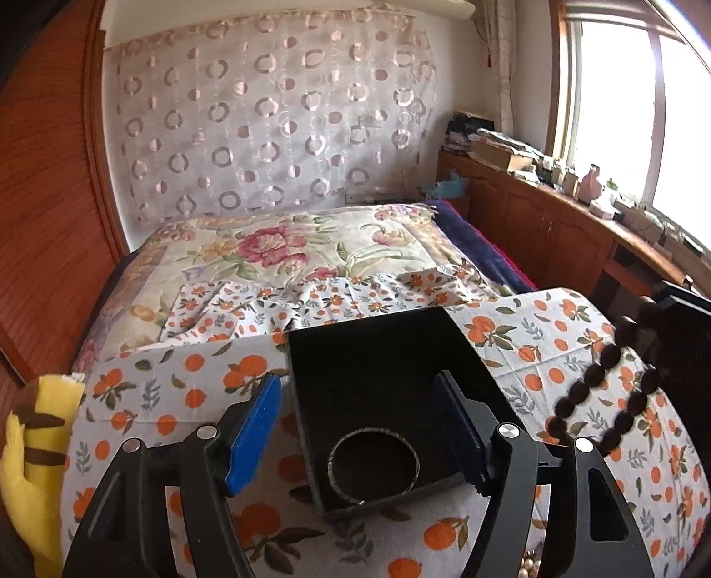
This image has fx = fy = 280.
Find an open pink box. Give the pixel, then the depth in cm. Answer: No open pink box in this image
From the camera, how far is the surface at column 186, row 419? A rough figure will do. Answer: 18 cm
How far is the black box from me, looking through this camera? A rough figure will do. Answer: 22 cm
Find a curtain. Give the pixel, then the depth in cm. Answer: column 268, row 118, 153 cm
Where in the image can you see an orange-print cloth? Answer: column 563, row 354
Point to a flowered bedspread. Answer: column 290, row 250
